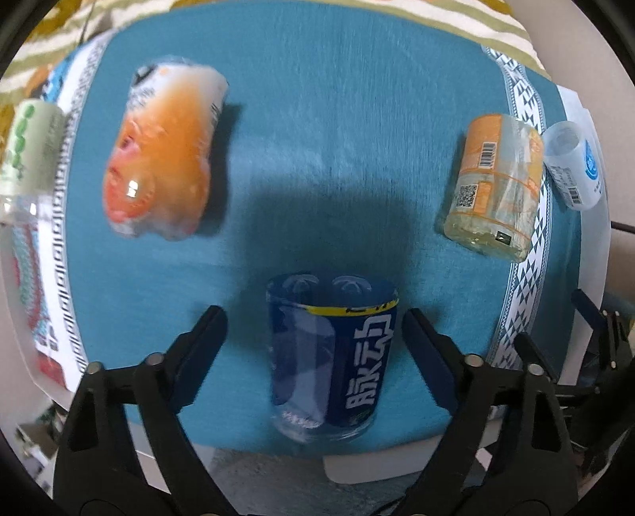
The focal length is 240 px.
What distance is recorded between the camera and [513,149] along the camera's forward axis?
9.5 cm

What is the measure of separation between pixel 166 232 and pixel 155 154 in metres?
0.04

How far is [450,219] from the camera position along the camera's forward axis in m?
0.13

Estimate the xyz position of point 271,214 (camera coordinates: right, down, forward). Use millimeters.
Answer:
(-26, -17, 142)

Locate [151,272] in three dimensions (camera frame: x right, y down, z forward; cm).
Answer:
(-11.2, 2.0, 13.9)

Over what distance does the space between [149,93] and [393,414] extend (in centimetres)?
27.5

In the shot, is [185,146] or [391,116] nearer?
[185,146]

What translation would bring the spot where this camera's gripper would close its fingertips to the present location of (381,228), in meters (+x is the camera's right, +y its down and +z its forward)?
(0.041, -0.044, 0.018)

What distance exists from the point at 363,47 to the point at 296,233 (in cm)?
14.4

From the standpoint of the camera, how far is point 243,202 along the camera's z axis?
0.458 ft

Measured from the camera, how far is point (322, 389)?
0.09 m

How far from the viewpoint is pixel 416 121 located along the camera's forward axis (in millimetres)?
142

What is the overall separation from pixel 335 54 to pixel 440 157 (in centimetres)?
10.3

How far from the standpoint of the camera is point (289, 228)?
0.471 feet

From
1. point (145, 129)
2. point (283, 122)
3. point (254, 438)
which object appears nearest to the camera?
point (145, 129)

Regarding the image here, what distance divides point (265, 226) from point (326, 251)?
1.55 inches

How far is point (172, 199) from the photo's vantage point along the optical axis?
92 mm

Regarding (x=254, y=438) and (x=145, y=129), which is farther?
(x=254, y=438)

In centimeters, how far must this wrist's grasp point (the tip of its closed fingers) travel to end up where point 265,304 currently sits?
3.6

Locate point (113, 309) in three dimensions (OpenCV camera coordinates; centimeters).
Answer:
(-16.0, 5.2, 13.8)

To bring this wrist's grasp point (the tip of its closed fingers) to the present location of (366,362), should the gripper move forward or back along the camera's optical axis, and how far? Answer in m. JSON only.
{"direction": "back", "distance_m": 0.038}

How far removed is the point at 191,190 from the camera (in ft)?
0.33

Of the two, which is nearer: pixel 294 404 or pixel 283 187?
pixel 294 404

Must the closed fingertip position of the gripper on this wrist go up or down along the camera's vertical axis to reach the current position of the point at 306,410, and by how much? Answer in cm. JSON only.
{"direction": "down", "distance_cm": 4.2}

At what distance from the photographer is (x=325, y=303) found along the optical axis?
0.09 meters

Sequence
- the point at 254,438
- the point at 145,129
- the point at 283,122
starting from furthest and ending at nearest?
the point at 254,438 → the point at 283,122 → the point at 145,129

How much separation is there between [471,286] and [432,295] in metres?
0.04
